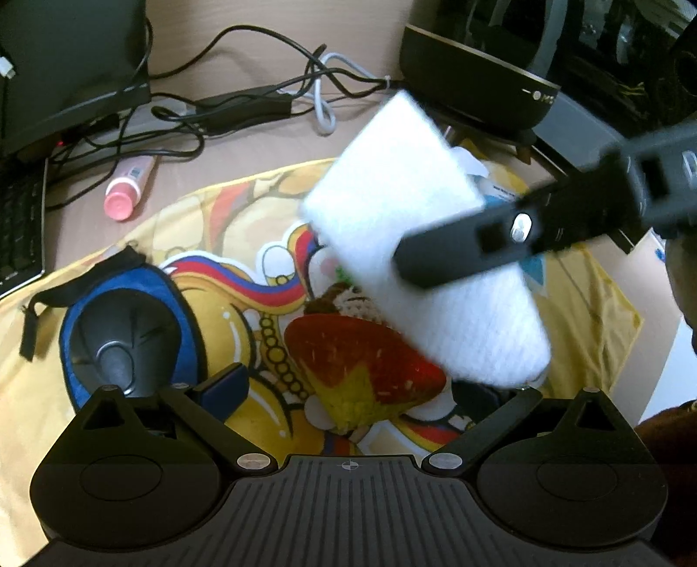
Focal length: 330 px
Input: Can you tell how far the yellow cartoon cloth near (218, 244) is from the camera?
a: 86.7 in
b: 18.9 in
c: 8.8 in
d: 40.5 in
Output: c
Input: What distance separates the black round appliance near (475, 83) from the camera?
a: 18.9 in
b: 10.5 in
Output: b
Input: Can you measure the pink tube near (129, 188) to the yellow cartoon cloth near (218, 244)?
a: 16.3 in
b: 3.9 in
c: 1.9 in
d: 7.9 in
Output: b
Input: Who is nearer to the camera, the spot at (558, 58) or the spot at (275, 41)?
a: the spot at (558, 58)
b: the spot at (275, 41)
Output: a
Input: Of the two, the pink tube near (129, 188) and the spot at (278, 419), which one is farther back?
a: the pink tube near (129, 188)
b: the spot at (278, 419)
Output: a
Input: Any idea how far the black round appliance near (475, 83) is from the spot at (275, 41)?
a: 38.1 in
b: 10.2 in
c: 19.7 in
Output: b
